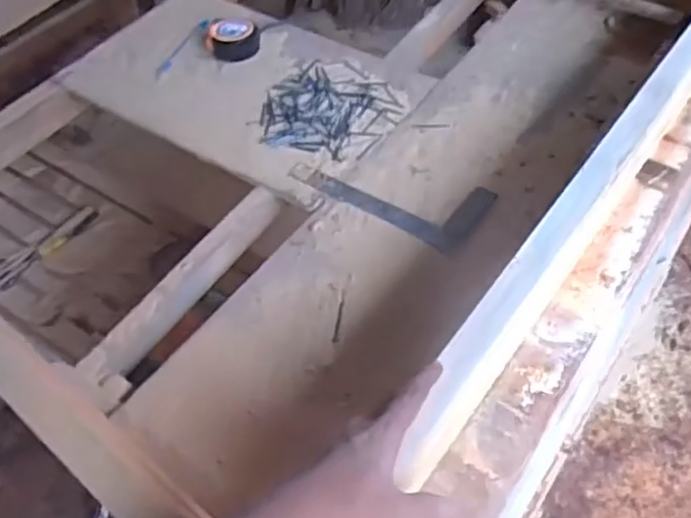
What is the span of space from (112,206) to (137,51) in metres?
0.384

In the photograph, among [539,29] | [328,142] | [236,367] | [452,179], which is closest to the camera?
[236,367]

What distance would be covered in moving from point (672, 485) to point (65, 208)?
4.554 ft

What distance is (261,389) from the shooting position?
0.687 metres

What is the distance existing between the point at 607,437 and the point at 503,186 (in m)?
0.877

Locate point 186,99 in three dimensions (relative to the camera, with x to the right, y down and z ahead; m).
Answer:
(-0.237, -0.240, 1.018)

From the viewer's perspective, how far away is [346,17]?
2.561 metres

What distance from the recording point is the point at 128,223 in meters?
1.349

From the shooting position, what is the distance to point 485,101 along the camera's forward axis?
93.5 centimetres

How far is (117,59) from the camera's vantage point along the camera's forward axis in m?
1.097

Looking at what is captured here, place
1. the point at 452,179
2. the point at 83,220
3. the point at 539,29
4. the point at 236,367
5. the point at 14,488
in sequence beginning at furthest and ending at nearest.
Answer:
the point at 14,488 → the point at 83,220 → the point at 539,29 → the point at 452,179 → the point at 236,367

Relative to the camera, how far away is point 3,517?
1.522m

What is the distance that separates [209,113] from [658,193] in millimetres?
621

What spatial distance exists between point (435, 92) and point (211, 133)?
0.325 metres

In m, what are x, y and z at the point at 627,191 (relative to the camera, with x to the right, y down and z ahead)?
(0.322, -0.078, 0.747)

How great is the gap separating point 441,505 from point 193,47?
865 mm

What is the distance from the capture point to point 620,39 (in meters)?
0.988

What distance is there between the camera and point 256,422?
664 millimetres

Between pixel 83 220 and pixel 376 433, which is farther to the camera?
pixel 83 220

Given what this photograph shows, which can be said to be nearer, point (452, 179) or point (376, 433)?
point (376, 433)

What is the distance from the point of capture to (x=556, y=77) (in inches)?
37.54

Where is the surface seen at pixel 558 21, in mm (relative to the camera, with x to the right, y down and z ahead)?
(334, -374, 1028)

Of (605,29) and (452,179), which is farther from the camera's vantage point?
(605,29)
